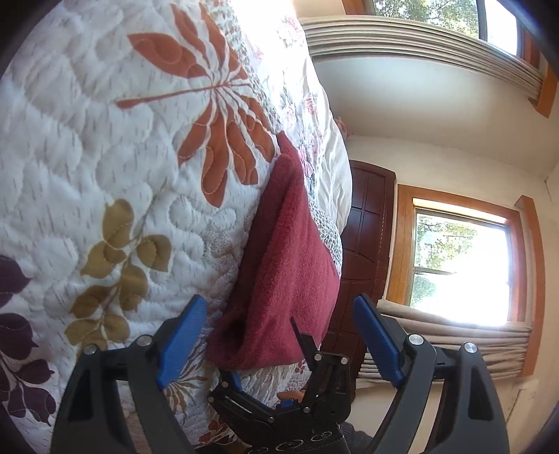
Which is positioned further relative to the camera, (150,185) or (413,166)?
(413,166)

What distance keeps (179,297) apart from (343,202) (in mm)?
1250

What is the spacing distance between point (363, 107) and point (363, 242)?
4.035 feet

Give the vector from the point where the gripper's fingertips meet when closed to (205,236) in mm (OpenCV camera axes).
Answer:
(-51, -36, 14)

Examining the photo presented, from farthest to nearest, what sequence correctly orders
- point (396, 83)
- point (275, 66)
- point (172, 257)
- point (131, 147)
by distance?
point (396, 83)
point (275, 66)
point (172, 257)
point (131, 147)

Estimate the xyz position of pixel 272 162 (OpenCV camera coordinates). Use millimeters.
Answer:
(-6, -73, 199)

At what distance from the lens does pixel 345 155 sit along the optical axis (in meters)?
1.23

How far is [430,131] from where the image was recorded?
4.951 feet

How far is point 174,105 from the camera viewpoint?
0.09 m

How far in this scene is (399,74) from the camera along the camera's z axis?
1.10 meters

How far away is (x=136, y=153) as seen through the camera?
8.0cm

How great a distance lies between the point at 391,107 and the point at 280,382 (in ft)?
6.79

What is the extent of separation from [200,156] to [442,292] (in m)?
1.83

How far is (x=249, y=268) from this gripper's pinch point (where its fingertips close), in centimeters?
7.0

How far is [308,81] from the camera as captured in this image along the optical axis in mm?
793

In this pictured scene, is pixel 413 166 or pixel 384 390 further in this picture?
pixel 413 166

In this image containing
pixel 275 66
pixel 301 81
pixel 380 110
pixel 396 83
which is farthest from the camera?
pixel 380 110

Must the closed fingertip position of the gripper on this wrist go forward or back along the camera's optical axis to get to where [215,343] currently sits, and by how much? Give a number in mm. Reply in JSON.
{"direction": "forward", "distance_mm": 46}

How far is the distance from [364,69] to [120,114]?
1.83m

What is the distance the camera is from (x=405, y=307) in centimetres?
113.8

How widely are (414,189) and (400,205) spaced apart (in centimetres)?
22.8

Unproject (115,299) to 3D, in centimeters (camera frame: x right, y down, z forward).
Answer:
(-8.4, 3.1, 8.5)

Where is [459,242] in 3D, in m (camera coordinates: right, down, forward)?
(1.546, 0.033, 1.374)

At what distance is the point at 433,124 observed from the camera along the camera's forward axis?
1.42m

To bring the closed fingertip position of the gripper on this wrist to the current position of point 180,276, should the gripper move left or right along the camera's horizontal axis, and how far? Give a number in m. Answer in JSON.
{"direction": "left", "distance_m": 0.064}

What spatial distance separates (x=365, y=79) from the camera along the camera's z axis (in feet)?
4.20

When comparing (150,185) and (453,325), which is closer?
(150,185)
